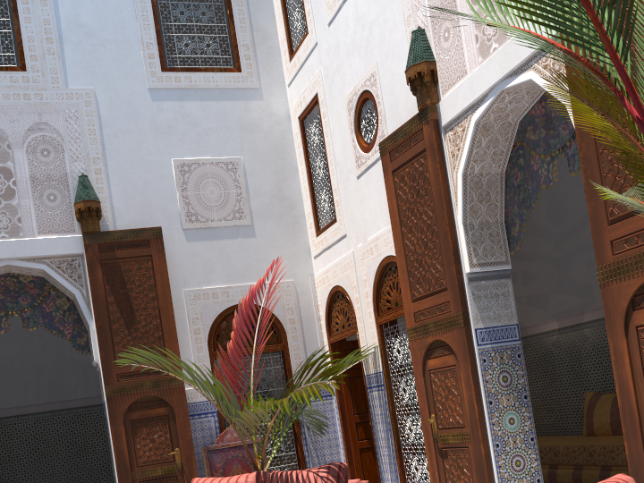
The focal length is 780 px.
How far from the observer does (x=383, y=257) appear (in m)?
5.20

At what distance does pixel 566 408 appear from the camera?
7078 millimetres

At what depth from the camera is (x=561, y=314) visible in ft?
23.4

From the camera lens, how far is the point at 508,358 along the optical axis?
421cm

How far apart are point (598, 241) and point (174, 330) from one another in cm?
348

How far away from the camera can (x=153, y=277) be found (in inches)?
231

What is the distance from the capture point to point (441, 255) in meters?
4.35

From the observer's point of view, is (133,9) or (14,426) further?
(14,426)

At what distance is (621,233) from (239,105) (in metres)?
4.09

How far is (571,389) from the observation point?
7016mm

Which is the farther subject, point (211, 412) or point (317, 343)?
point (317, 343)

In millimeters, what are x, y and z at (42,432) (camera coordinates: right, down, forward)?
(-2927, 1969, 7956)

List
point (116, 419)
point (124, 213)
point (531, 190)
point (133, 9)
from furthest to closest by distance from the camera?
1. point (133, 9)
2. point (124, 213)
3. point (116, 419)
4. point (531, 190)

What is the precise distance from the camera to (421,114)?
177 inches

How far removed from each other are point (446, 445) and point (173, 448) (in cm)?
224

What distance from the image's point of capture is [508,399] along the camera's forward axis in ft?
13.6

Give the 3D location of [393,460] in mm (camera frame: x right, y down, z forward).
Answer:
(491, 1485, 5216)

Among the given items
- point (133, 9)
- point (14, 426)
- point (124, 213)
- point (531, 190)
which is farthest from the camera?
point (14, 426)

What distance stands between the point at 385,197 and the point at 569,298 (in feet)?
8.93

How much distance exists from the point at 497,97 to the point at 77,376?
5875 millimetres

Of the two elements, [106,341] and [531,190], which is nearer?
[531,190]

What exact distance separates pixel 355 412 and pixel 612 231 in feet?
11.2

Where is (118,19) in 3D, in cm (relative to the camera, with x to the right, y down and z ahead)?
(-156, -166, 642)
